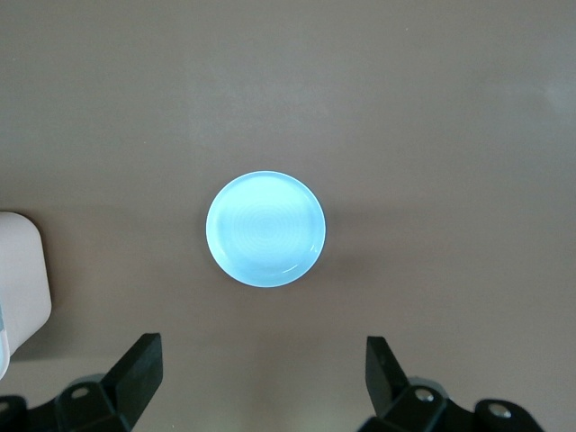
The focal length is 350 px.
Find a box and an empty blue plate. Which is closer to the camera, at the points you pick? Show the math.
Box: at (19, 274), depth ≈ 47.2 cm
Empty blue plate: at (266, 230), depth ≈ 55.4 cm
Depths: 47.2 < 55.4
Answer: box
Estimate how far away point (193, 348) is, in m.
0.590
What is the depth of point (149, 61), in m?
0.507
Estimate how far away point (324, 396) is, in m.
0.616
